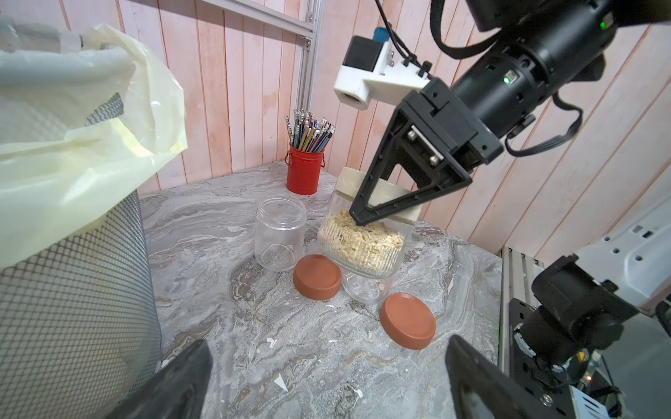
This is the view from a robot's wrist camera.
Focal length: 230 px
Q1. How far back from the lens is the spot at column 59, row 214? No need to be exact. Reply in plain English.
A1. I'd say 9 cm.

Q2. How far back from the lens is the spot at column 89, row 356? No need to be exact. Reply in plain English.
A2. I'd say 16 cm.

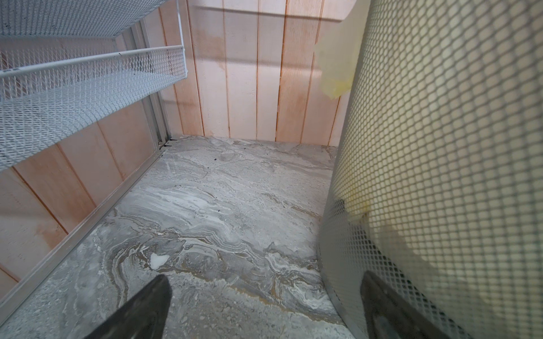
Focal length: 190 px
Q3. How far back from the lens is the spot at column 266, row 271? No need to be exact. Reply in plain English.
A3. I'd say 22 cm.

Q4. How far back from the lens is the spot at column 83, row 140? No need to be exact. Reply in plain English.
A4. I'd say 31 cm.

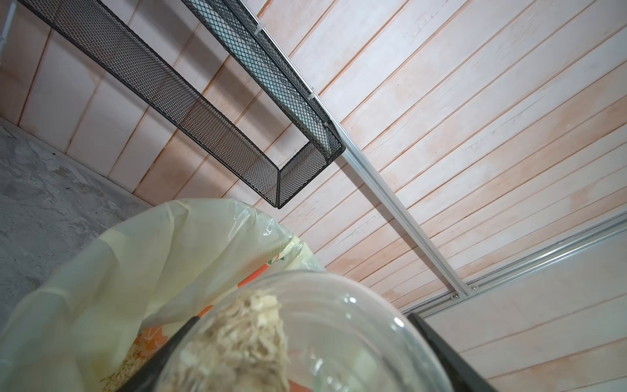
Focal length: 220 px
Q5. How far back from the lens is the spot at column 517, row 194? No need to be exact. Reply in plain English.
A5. I'd say 54 cm.

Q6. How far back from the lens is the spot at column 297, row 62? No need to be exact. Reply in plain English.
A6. I'd say 36 cm.

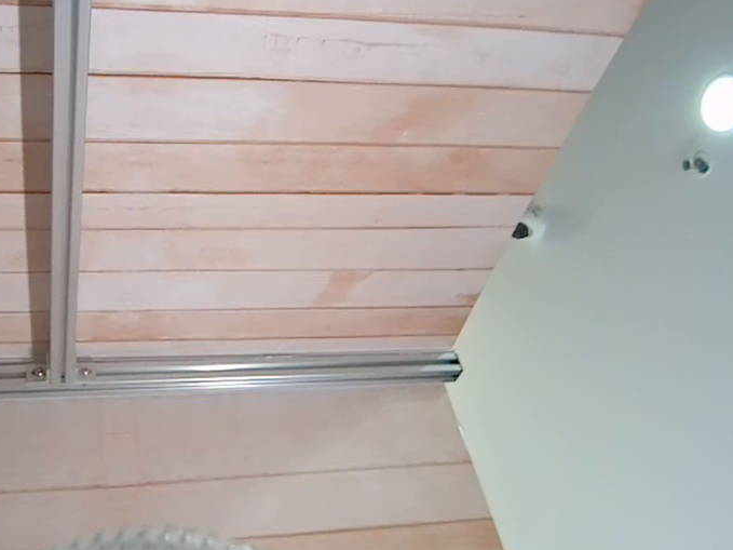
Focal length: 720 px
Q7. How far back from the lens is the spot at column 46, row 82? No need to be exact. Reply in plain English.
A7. I'd say 60 cm.

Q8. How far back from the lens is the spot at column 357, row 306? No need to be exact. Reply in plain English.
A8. I'd say 100 cm.

